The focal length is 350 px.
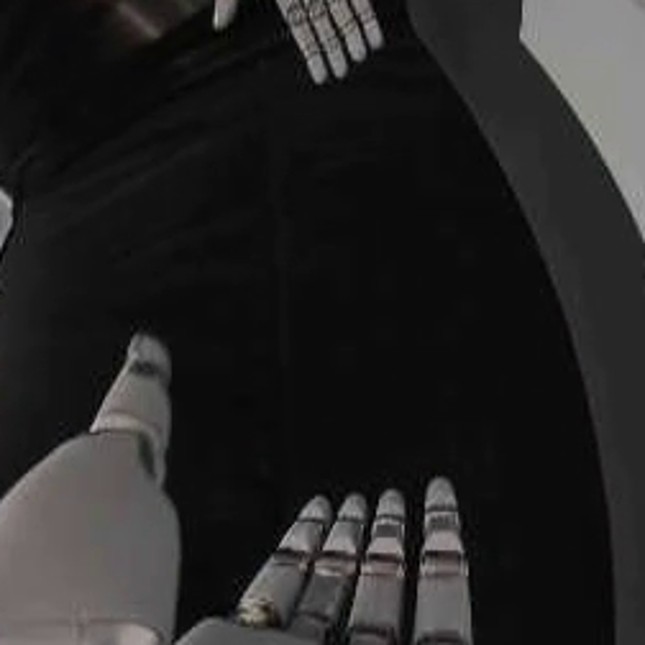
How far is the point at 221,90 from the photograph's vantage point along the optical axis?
3.780ft

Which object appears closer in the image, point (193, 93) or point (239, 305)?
point (239, 305)

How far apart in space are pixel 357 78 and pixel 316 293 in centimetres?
60.4

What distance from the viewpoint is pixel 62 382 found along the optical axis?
2.815 feet

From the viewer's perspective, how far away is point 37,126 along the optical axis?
116.6cm

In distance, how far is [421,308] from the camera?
2.267 feet

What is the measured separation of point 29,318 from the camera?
1029 mm

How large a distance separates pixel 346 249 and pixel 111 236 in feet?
2.605

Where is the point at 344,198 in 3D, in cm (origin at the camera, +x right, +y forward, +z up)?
(5.8, 84.1, 23.5)

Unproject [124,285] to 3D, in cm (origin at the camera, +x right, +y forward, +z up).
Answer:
(-57.2, 92.6, 11.0)

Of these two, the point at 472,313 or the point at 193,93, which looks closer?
the point at 472,313

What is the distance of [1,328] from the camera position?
1.079 meters

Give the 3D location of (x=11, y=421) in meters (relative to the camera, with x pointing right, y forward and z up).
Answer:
(-1.068, 0.863, -0.228)

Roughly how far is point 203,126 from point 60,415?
2.917 ft

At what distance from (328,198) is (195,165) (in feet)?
1.529

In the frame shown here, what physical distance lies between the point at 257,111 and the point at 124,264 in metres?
0.568

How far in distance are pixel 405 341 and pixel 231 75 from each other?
1014 mm

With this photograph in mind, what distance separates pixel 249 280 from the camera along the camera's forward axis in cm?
81.3

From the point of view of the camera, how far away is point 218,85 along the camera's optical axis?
1169 mm

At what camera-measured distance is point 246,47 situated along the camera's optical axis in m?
1.094

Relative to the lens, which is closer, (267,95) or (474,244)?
(474,244)
